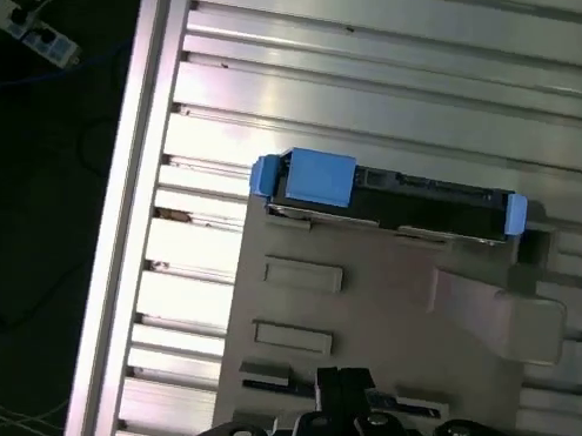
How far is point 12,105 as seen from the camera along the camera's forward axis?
1185mm

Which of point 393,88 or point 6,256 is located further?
point 6,256

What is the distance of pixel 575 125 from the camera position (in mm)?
344

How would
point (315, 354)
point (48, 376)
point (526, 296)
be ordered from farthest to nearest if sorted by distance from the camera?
point (48, 376) > point (315, 354) > point (526, 296)

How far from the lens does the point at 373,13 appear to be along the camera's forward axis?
350mm

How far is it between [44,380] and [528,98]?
4.116 ft

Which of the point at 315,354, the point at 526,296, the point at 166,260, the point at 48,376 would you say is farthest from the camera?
the point at 48,376

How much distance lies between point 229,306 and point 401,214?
194mm

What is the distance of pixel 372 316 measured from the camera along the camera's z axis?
1.105 ft

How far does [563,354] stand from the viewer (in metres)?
0.34

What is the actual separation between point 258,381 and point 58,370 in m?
1.06

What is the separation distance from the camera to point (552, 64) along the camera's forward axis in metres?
0.34

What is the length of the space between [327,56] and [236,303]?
0.20 metres

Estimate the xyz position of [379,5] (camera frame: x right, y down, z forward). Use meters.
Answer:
(0.067, -0.162, 0.350)

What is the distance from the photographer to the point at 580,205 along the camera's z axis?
0.34 metres

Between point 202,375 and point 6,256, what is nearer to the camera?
point 202,375

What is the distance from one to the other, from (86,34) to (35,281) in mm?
632

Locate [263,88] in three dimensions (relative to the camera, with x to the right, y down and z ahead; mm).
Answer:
(-20, -98, 353)

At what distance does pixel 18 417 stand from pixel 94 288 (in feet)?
3.55

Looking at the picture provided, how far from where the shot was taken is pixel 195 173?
13.91 inches

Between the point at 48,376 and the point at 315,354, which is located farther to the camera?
the point at 48,376

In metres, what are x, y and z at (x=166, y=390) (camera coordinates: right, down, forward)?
(-0.092, 0.128, 0.350)

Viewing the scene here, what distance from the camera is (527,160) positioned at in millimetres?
343
